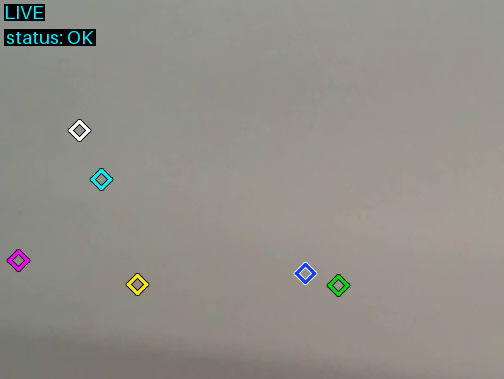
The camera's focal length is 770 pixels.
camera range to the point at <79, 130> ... 37.0 centimetres.
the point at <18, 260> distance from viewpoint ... 31.6 centimetres.
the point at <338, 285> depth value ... 27.1 centimetres.
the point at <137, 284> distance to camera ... 29.3 centimetres.
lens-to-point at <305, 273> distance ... 27.8 centimetres.
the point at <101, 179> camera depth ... 34.2 centimetres.
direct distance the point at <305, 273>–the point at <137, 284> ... 6.2 centimetres.
